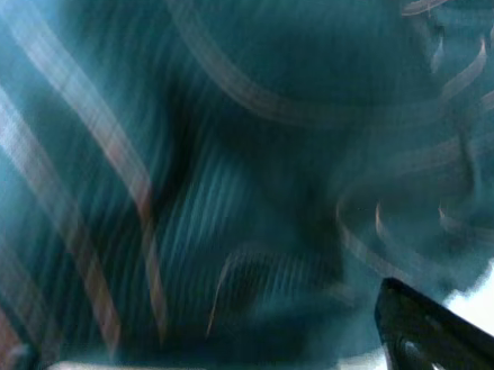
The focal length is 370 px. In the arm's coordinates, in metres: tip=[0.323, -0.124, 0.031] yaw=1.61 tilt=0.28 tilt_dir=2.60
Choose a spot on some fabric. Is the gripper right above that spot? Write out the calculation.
Fabric: pixel (182, 145)
Going straight down, the gripper lands at: (211, 268)
Offset right in the picture ~ -0.008 m
Offset up in the picture ~ 0.037 m
Picture right, in the arm's axes = (cos(yaw), sin(yaw)) = (cos(1.61), sin(1.61)) = (-0.039, 0.999)
Picture up, in the arm's axes = (-sin(yaw), cos(yaw)) = (-0.999, -0.039)
Move = offset right * picture right + offset up * picture up = -0.008 * (-0.039, 0.999) + 0.037 * (-0.999, -0.039) = (-0.037, -0.009) m
New position = tip + move = (0.323, -0.124) + (-0.037, -0.009) = (0.286, -0.133) m
Length of the move = sqrt((-0.037)**2 + (-0.009)**2) = 0.038 m
Lined up (within 0.02 m)? 0.038 >= 0.02, so no
